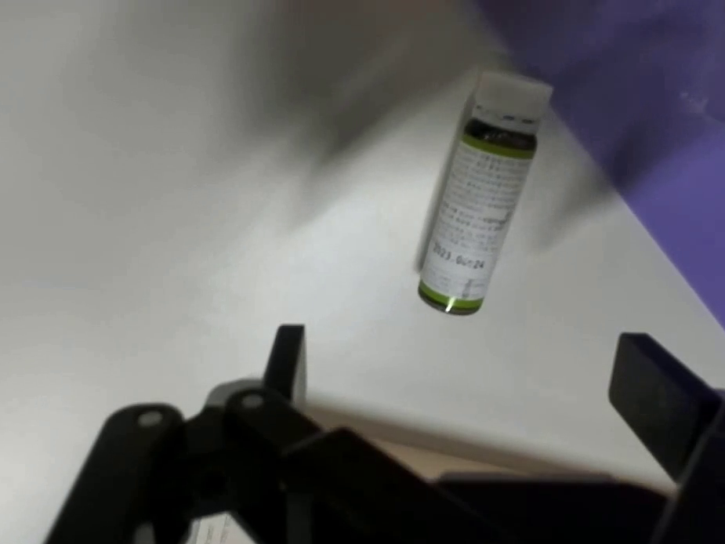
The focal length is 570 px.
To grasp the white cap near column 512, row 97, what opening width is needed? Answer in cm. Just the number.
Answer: 1.2
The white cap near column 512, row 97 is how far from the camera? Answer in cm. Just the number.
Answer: 17.2
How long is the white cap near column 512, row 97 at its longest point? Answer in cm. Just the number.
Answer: 2.2
